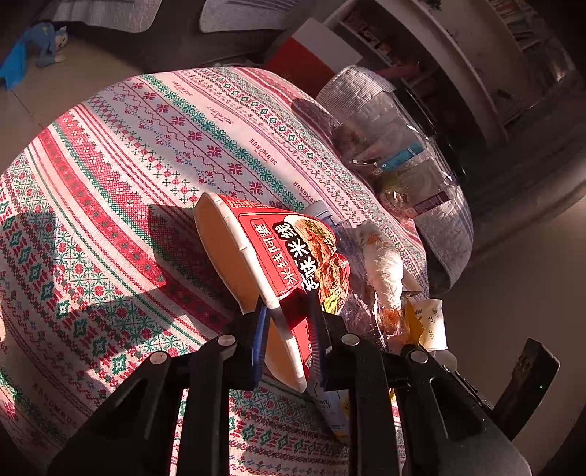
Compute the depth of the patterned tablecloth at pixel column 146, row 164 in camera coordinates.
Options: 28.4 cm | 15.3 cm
15.3 cm
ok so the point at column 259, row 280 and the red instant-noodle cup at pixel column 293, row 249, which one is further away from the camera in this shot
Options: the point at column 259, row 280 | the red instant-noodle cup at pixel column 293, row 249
the red instant-noodle cup at pixel column 293, row 249
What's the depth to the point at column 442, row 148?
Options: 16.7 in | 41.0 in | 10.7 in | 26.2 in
10.7 in
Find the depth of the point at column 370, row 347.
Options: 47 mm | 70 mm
70 mm
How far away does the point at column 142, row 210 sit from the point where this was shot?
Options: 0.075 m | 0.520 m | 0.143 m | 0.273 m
0.143 m
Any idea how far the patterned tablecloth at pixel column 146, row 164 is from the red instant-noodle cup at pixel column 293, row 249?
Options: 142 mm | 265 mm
142 mm
